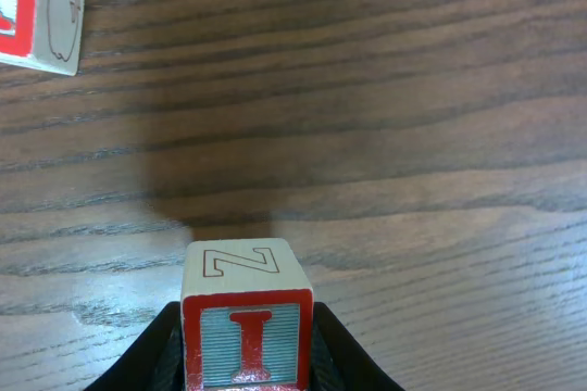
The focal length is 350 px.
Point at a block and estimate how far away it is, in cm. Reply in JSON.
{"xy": [247, 294], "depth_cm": 7.7}
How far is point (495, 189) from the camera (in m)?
0.136
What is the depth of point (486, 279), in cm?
14.4
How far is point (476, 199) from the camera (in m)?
0.136
